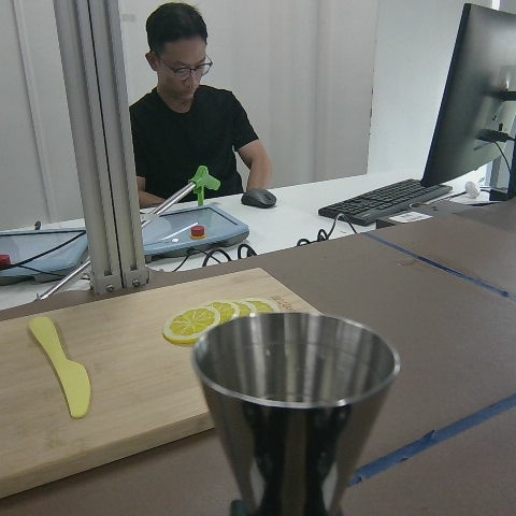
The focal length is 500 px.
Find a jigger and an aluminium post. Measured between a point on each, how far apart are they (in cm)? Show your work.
Jigger: pixel (295, 409), depth ≈ 15.9 cm
Aluminium post: pixel (109, 139), depth ≈ 55.5 cm
Difference across the image ≈ 25.0 cm
Depth difference = 55.5 - 15.9 = 39.6 cm
Distance = √(difference across the image² + depth difference²) = √(25.0² + 39.6²) = 46.8 cm
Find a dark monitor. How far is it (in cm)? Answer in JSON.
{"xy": [486, 87], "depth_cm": 99.2}
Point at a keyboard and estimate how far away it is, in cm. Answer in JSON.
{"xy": [389, 201], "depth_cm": 129.8}
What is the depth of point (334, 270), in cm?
67.9
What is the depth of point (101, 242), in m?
0.588
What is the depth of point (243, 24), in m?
2.625
